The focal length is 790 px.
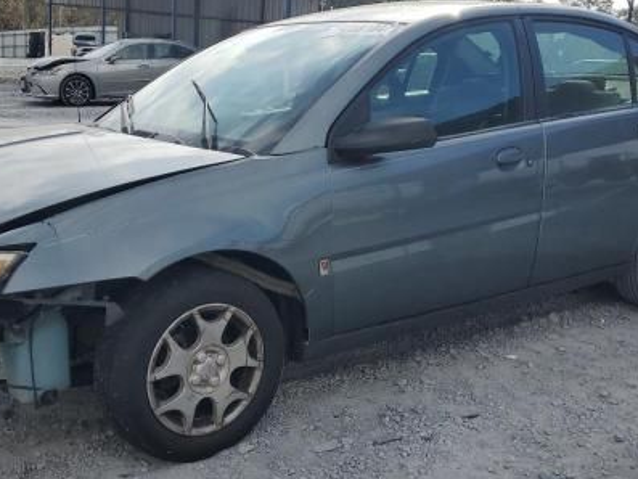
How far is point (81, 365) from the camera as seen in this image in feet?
8.87

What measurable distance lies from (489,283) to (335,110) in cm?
111

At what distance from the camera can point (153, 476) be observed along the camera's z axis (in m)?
2.69

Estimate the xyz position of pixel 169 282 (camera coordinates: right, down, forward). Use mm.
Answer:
(-507, 144, 2657)

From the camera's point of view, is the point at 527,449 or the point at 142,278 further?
the point at 527,449

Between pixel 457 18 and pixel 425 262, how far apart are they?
1.11 meters

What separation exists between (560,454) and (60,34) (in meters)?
34.7

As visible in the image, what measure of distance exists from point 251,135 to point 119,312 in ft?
2.91

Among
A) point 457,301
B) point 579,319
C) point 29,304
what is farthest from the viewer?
point 579,319

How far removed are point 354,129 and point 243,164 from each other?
48 cm

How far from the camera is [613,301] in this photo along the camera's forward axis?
4.64 metres

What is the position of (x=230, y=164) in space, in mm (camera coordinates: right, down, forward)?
(-319, -269, 2836)

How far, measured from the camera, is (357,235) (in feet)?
10.0

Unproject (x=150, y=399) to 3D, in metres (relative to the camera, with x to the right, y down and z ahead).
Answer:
(-0.56, 0.53, 2.62)

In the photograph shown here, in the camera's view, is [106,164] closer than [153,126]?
Yes

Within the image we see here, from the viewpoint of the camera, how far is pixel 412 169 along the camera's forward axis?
10.5 feet

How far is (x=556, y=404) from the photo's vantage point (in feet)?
11.0

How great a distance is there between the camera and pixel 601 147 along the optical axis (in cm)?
392

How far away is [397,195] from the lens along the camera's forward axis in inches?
124

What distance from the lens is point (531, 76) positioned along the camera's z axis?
3.72 meters

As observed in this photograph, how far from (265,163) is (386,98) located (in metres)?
0.64

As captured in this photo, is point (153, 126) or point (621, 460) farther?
point (153, 126)

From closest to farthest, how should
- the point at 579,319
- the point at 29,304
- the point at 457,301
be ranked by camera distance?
the point at 29,304 < the point at 457,301 < the point at 579,319
